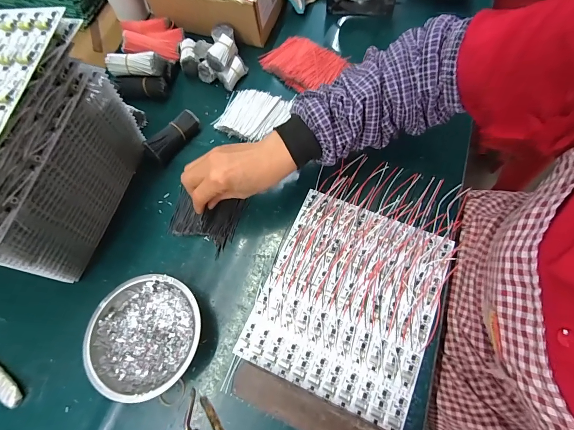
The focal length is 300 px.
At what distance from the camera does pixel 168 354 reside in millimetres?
346

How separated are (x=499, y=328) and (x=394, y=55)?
0.967 feet

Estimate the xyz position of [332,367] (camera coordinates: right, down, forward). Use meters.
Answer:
(0.052, 0.173, 0.339)

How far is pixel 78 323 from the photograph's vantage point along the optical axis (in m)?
0.37

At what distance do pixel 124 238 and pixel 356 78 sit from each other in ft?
1.23

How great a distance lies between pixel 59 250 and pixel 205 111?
29.3 centimetres

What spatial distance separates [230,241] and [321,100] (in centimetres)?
21.4

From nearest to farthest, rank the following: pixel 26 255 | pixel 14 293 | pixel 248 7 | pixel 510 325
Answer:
pixel 510 325 → pixel 26 255 → pixel 14 293 → pixel 248 7

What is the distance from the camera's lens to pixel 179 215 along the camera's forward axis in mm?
419

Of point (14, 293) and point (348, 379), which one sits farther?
point (14, 293)

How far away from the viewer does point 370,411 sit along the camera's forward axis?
0.32m

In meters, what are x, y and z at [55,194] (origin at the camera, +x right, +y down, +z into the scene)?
(-0.261, -0.023, 0.336)

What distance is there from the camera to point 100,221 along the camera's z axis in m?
0.41

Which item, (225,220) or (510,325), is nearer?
(510,325)

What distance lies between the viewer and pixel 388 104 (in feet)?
1.09

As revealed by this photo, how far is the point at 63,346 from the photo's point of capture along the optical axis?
366 mm

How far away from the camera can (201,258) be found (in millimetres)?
398

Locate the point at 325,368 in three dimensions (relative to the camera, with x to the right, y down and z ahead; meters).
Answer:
(0.044, 0.174, 0.339)

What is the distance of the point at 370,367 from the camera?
1.100ft

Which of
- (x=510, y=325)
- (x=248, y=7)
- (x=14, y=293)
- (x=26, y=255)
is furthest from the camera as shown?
(x=248, y=7)

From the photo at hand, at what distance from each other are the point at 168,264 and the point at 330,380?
0.811 feet

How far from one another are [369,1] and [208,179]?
479mm

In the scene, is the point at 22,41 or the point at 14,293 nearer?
the point at 22,41
